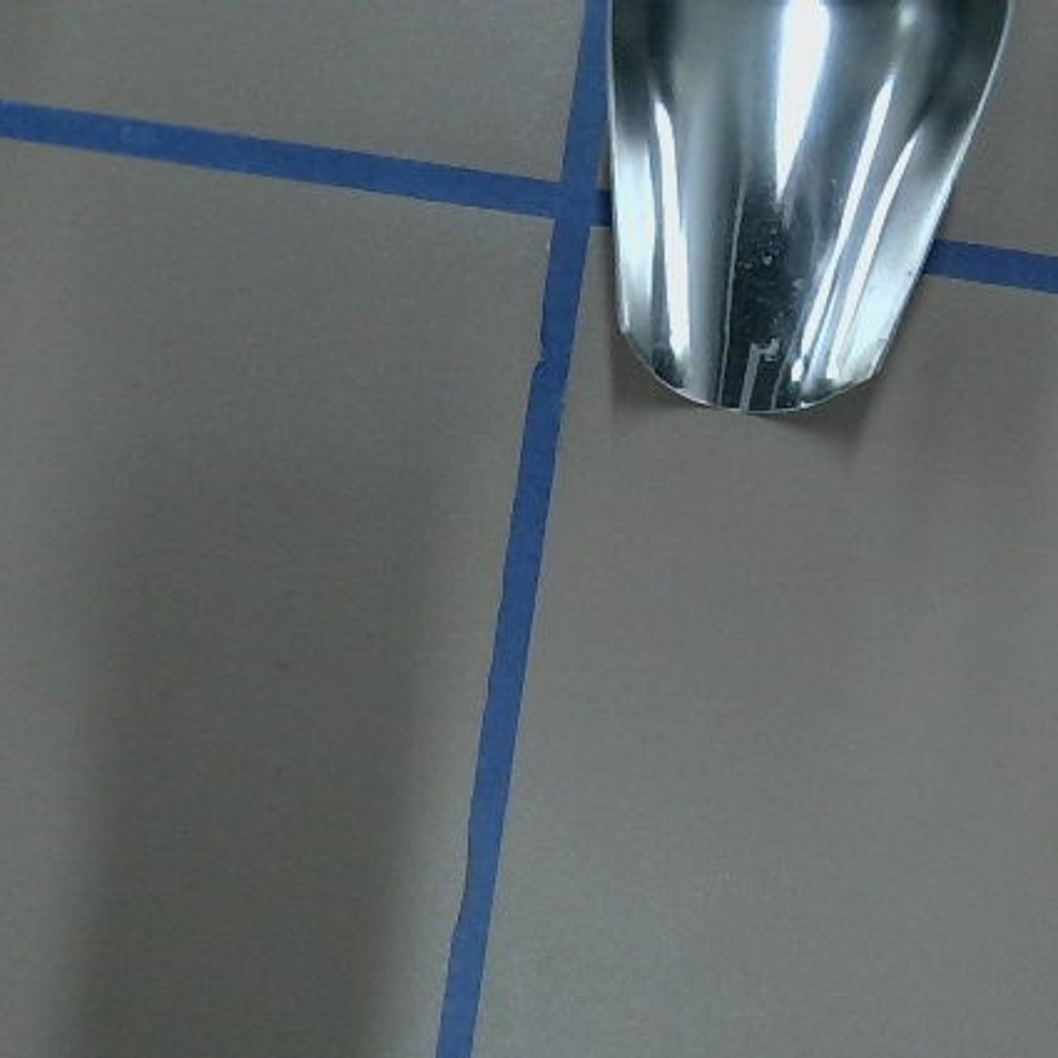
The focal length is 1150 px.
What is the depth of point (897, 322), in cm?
30.3
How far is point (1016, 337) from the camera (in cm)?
32.1
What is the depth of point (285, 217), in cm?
31.6
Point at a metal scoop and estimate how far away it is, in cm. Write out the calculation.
Pixel: (792, 177)
Endpoints: (611, 207), (947, 207)
Size in the image = 947 − 611 = 336 px
Actual size ≈ 8.7 cm
Distance from the camera = focal length × actual size / size in the image = 1150 × 8.7 / 336 = 29.8 cm
